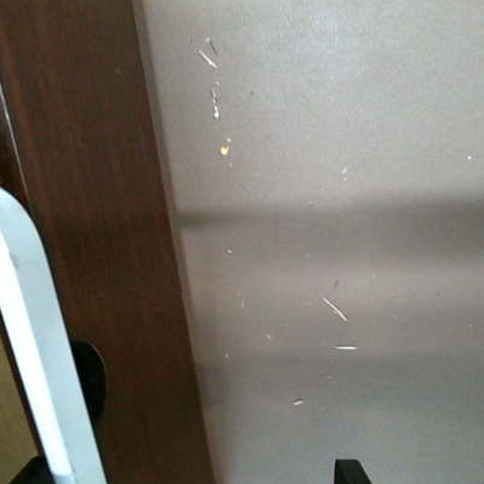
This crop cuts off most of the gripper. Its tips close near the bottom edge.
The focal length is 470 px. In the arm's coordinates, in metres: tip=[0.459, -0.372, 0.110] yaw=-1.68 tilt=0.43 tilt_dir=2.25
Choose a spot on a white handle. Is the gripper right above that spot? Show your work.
White handle: at (1, 229)
Where the gripper would land: (271, 325)
Gap right in the picture ≈ -0.029 m
Gap up in the picture ≈ 0.093 m
Picture right, in the arm's axes = (cos(yaw), sin(yaw)) = (cos(-1.68), sin(-1.68)) = (-0.109, -0.994)
Picture up, in the arm's axes = (-sin(yaw), cos(yaw)) = (0.994, -0.109)
Move = gap right * picture right + gap up * picture up = -0.029 * (-0.109, -0.994) + 0.093 * (0.994, -0.109) = (0.096, 0.019) m
Target = tip + move = (0.459, -0.372) + (0.096, 0.019) = (0.555, -0.353) m
Length of the move = sqrt(0.096^2 + 0.019^2) = 0.098 m
Lined up (within 0.02 m)? 0.098 >= 0.02, so no
